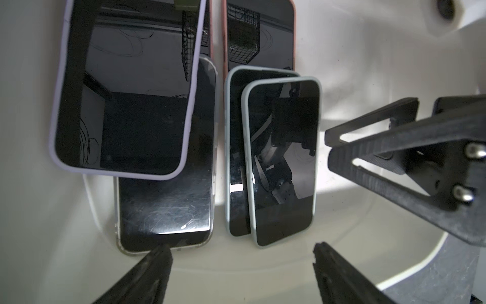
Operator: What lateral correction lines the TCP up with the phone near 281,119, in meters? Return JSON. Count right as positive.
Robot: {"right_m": 0.03}
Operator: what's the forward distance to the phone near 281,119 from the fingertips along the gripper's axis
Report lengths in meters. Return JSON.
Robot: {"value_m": 0.08}
